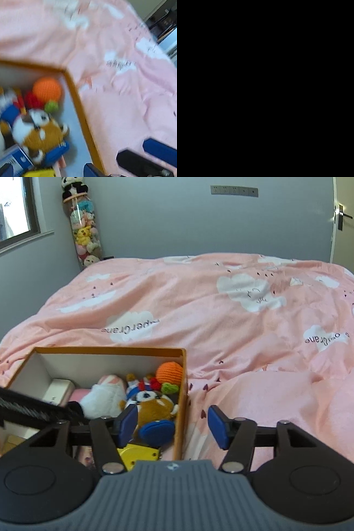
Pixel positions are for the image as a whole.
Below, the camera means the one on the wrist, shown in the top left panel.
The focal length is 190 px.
The pink bedspread at <126, 109> is at a depth of 36cm.
Of the orange knitted ball at <47, 89> and point <42, 43>, the one with the larger depth is point <42, 43>.
The camera sees point <23, 4> at a depth of 42cm.
Relative to the camera, point <158, 33> sits at a depth of 429cm.
